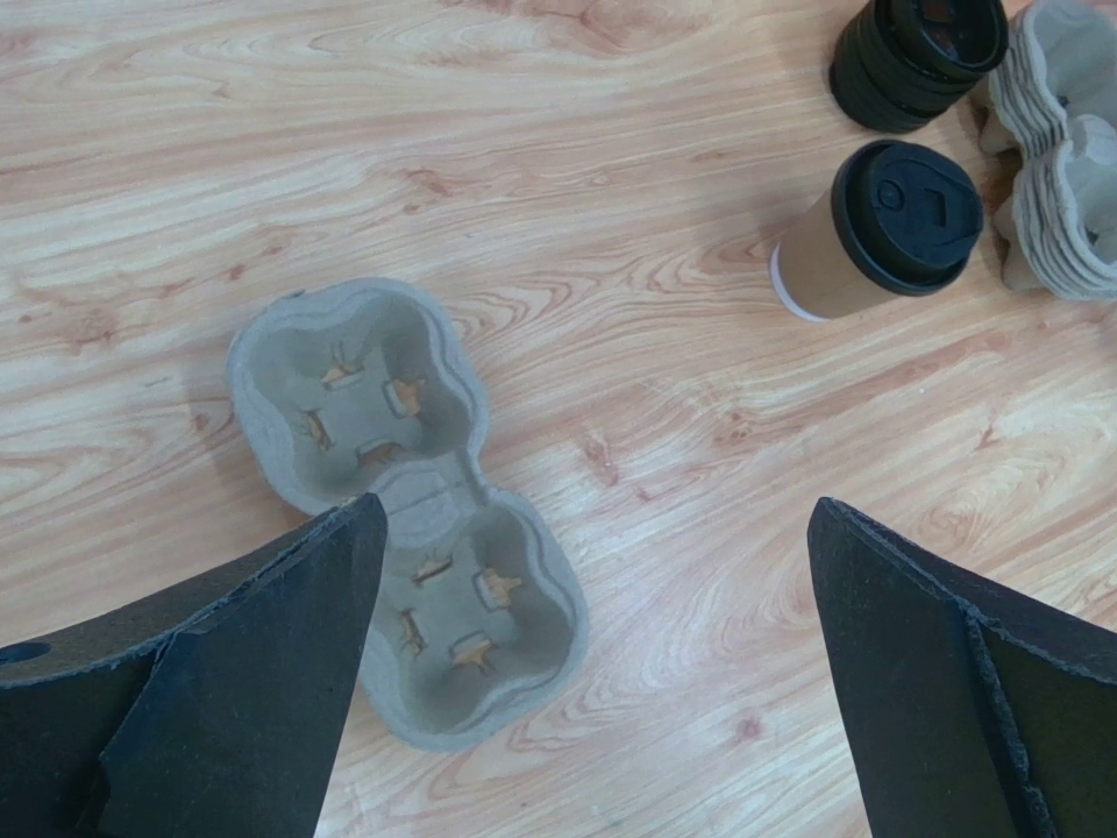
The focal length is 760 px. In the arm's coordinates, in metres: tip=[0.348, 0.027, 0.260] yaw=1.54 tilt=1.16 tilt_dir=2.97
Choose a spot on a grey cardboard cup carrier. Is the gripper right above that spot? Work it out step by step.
Grey cardboard cup carrier: at (360, 397)
Spot straight below the gripper: (450, 583)
Gap right in the picture ≈ -0.051 m
Gap up in the picture ≈ 0.091 m
Picture right, in the arm's axes = (cos(yaw), sin(yaw)) = (cos(1.54), sin(1.54)) = (0.031, 1.000)
Picture up, in the arm's axes = (-sin(yaw), cos(yaw)) = (-1.000, 0.031)
Move = gap right × picture right + gap up × picture up = -0.051 × (0.031, 1.000) + 0.091 × (-1.000, 0.031) = (-0.093, -0.048) m
Goal = tip + move = (0.348, 0.027) + (-0.093, -0.048) = (0.255, -0.021) m
Distance to move = √((-0.093)² + (-0.048)²) = 0.105 m
Lined up (within 0.02 m)? 0.105 ≥ 0.02, so no
